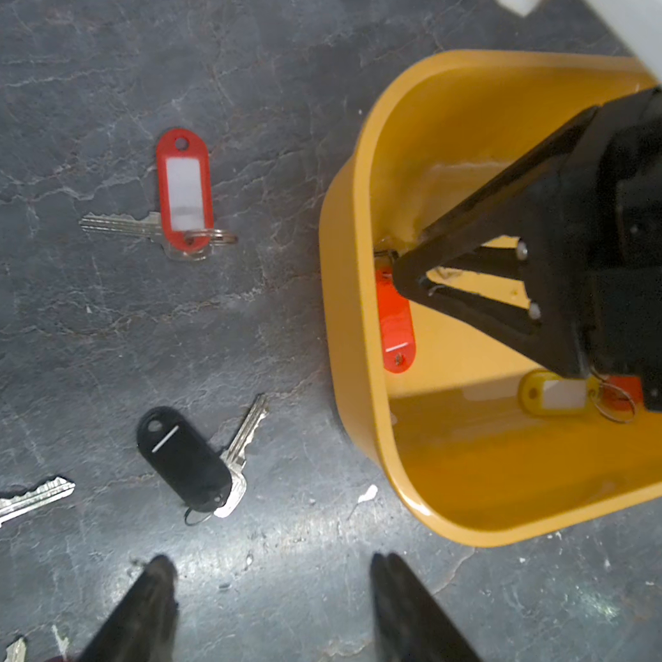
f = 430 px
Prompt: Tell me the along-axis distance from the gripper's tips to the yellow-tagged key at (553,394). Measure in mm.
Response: The yellow-tagged key at (553,394): 130 mm.

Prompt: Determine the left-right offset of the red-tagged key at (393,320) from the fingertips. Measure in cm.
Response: Best guess: 5.7 cm to the right.

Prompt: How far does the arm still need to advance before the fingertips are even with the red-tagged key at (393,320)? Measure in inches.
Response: Something like 4.8 in.

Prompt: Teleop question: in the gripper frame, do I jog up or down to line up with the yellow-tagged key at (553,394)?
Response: Shift down.

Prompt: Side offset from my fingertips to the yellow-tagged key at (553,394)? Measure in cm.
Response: It comes to 15.3 cm to the right.

